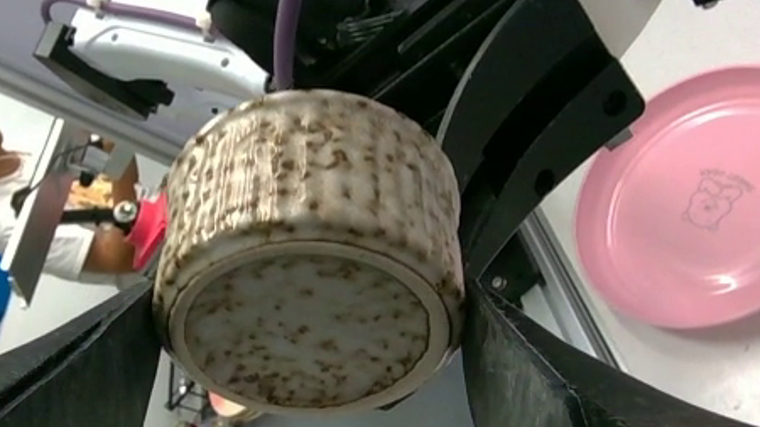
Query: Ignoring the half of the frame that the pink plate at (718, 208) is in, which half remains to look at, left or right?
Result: left
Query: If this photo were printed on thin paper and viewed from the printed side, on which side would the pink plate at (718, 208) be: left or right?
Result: right
